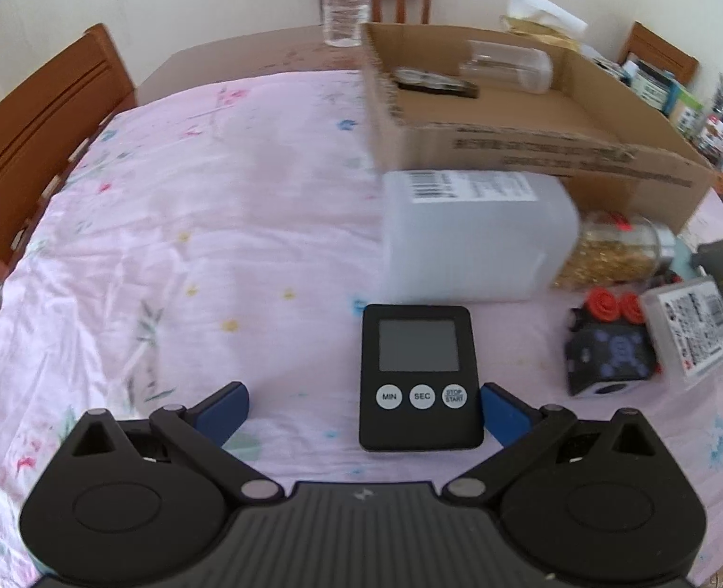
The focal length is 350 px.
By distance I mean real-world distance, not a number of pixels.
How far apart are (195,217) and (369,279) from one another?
12.0 centimetres

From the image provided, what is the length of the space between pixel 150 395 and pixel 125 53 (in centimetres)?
146.6

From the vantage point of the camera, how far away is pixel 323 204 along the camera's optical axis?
0.211 meters

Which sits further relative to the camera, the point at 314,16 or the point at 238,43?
the point at 314,16

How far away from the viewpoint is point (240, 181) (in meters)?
0.224

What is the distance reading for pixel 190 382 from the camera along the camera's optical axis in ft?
0.483

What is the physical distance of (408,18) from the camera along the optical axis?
0.921m

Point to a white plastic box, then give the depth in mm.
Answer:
(476,235), 131 mm

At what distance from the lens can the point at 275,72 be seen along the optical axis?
35.8 centimetres

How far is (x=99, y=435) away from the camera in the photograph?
0.232 ft

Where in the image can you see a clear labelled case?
(693, 335)

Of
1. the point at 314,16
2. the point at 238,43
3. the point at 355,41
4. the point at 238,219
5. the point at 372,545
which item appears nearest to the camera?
the point at 372,545

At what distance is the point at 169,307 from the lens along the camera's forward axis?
169 mm

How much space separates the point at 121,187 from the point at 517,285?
0.971 ft

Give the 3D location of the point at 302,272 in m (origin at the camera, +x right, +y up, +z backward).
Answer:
(-0.031, 0.011, -0.183)

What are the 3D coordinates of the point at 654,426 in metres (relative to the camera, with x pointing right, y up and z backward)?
(0.159, -0.071, -0.130)

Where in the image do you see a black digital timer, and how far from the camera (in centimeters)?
(419, 377), 14.4 centimeters

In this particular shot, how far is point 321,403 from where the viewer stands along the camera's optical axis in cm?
14.6

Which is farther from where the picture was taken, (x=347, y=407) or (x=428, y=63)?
(x=428, y=63)

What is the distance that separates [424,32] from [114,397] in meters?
0.393
